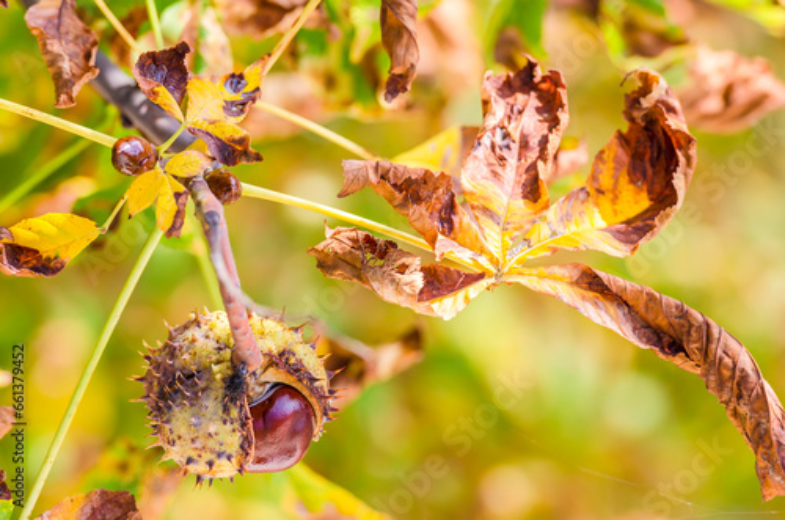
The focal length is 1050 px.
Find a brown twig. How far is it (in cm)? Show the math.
Location: (225, 274)
Opposite edges: (198, 176), (251, 371)
Span in the image = sqrt((251 - 198)**2 + (371 - 176)**2) = 202 px
True span ~ 4.8 cm
Depth = focal length * true span / span in the image = 1050 * 4.8 / 202 = 25.0 cm
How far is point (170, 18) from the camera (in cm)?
37.3
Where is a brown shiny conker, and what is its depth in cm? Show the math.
Location: (281, 429)
Opposite edges: (269, 472), (292, 388)
Span in the image = sqrt((292 - 269)**2 + (472 - 388)**2) = 87 px
True span ~ 2.5 cm
Depth = focal length * true span / span in the image = 1050 * 2.5 / 87 = 30.2 cm
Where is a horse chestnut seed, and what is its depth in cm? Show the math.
Location: (236, 398)
Opposite edges: (145, 391), (330, 402)
Span in the image = sqrt((330 - 145)**2 + (402 - 391)**2) = 185 px
True span ~ 5.3 cm
Depth = focal length * true span / span in the image = 1050 * 5.3 / 185 = 30.1 cm
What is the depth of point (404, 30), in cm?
30.3
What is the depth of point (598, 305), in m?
0.307
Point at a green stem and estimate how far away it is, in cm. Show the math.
Location: (347, 217)
Opposite edges: (244, 186), (476, 267)
Span in the image = sqrt((476 - 244)**2 + (267 - 186)**2) = 246 px
True span ~ 7.1 cm
Depth = focal length * true span / span in the image = 1050 * 7.1 / 246 = 30.3 cm
